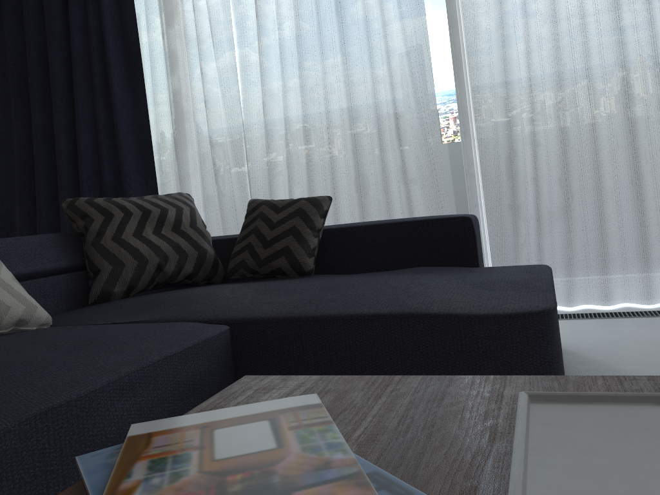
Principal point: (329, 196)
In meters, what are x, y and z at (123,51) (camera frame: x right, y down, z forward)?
(-1.27, -0.90, 3.51)

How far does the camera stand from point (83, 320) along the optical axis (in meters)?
1.86

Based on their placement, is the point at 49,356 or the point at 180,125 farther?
the point at 180,125

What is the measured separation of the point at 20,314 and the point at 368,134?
1.91 m

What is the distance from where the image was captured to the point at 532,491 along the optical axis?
43cm

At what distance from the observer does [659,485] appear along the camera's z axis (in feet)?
1.39

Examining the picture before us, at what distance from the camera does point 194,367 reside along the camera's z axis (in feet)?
4.50

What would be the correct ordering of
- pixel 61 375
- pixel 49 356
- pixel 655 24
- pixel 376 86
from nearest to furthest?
pixel 61 375
pixel 49 356
pixel 655 24
pixel 376 86

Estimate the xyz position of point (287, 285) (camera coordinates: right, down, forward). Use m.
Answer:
(-0.14, 0.30, 1.91)

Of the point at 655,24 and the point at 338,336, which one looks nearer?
the point at 338,336

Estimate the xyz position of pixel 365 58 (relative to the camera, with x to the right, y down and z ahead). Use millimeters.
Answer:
(191, -739, 3043)

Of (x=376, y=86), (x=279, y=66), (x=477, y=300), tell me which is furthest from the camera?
(x=279, y=66)

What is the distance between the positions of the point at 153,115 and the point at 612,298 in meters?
2.72

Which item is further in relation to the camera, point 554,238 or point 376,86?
point 376,86

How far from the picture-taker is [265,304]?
169cm

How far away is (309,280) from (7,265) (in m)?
1.05

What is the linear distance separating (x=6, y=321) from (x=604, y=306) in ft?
7.91

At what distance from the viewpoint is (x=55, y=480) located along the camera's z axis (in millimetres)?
977

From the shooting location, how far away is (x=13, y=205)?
382cm

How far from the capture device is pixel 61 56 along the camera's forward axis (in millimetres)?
3614

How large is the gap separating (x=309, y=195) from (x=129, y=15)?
5.24 feet

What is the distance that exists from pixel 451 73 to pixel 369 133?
0.53 metres

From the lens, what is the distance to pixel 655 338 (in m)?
2.03
